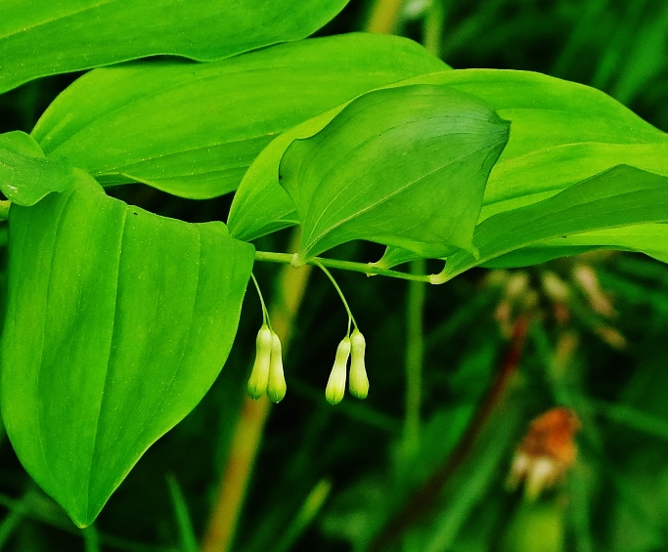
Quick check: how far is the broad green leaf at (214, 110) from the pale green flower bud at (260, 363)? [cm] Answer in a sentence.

That's roughly 6.0cm.

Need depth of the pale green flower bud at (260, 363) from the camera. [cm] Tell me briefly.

24.7cm.

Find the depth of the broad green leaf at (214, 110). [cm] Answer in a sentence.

It's about 26.7cm away.

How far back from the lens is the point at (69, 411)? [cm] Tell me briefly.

Maybe 23.1cm.

